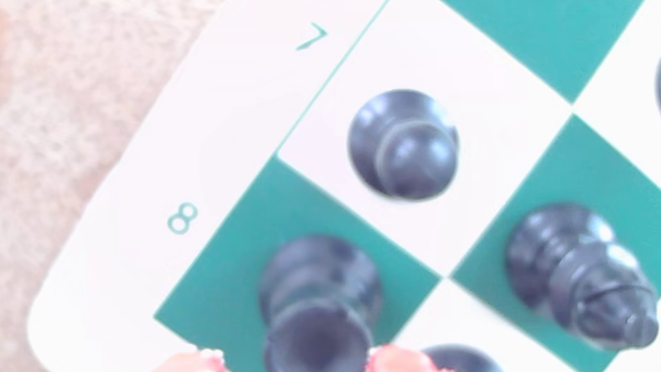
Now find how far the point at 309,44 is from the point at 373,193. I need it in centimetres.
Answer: 2.8 centimetres
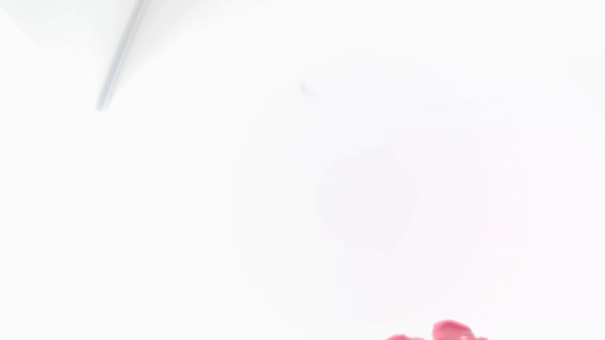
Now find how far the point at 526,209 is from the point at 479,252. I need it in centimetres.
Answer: 2.3 centimetres
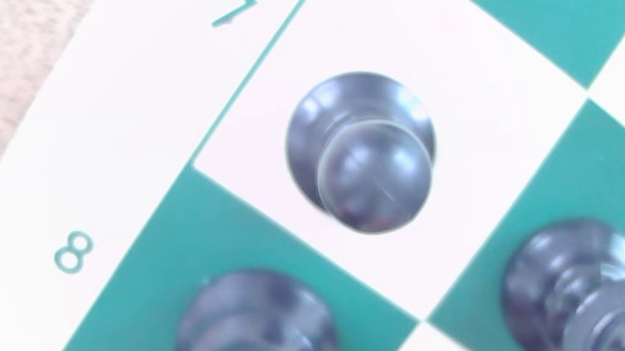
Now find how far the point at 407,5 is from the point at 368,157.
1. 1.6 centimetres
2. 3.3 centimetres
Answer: 2
